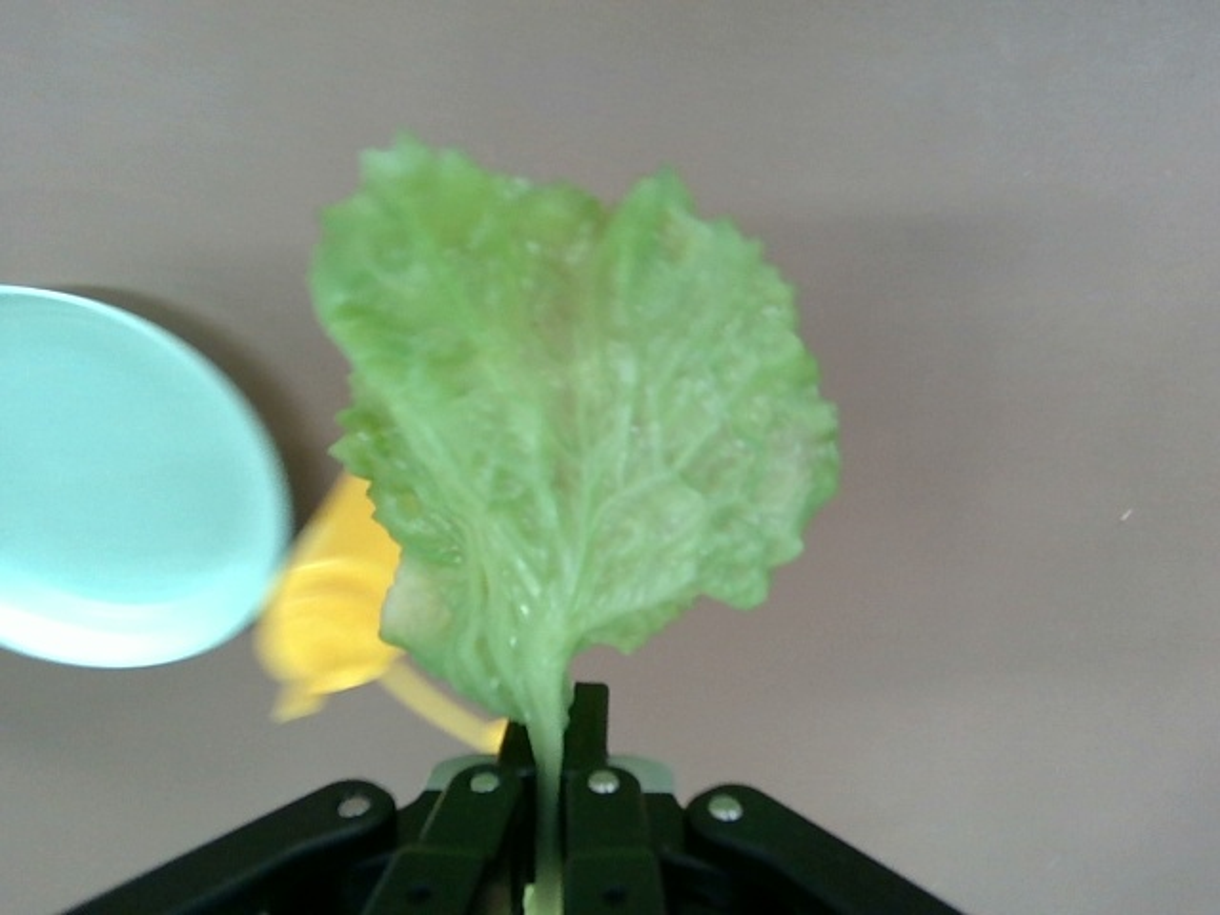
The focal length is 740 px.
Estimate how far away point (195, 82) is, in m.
0.30
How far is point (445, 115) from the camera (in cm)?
30.9
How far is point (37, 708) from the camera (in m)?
0.42
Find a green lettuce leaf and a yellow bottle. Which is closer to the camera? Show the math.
Green lettuce leaf: pixel (586, 420), depth ≈ 13.6 cm
Yellow bottle: pixel (319, 647), depth ≈ 23.3 cm
Compare the depths: 13.6 < 23.3
Closer to the camera: green lettuce leaf
